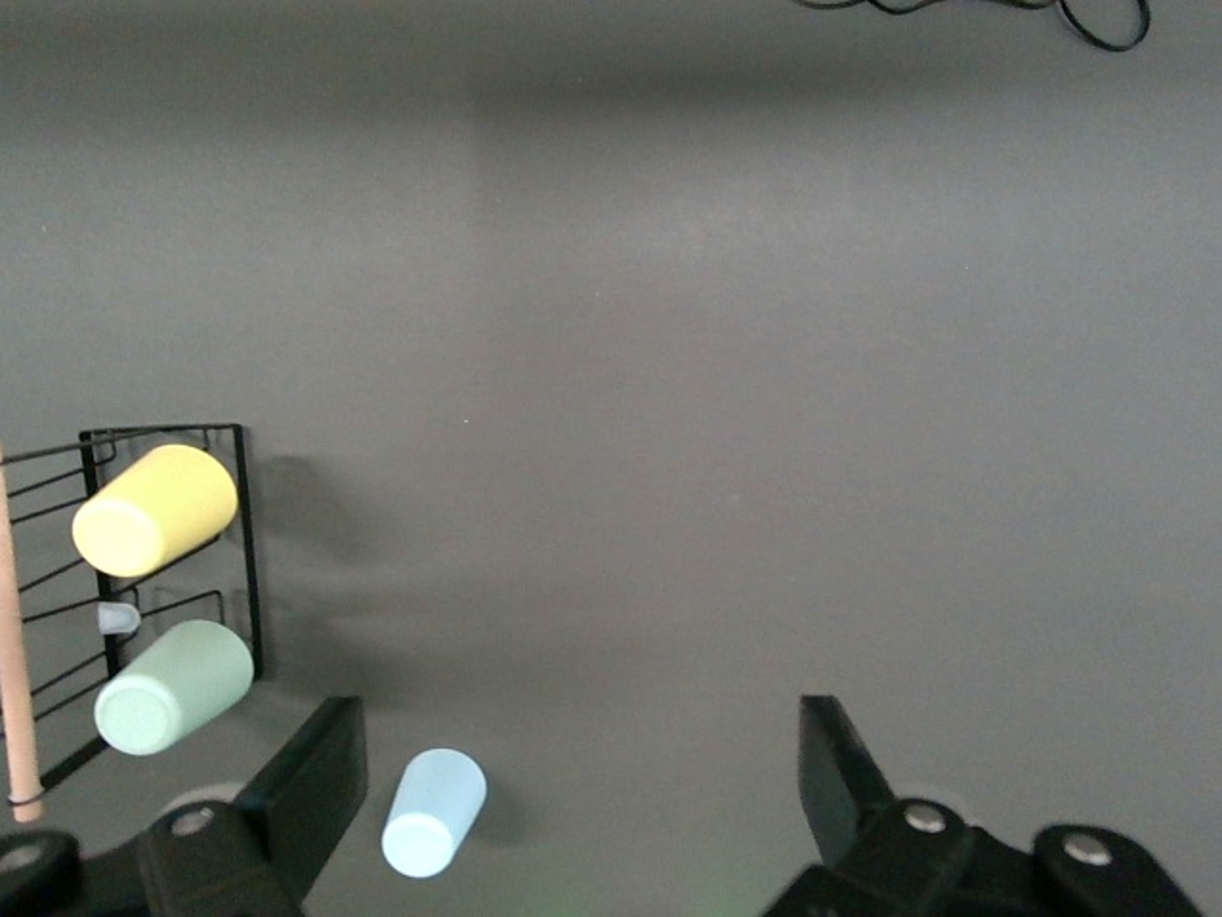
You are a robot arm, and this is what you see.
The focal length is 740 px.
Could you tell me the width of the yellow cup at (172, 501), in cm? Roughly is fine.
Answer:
7 cm.
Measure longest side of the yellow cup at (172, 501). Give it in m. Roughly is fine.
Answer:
0.12 m.
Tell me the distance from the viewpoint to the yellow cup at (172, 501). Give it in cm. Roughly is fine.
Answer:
51 cm.
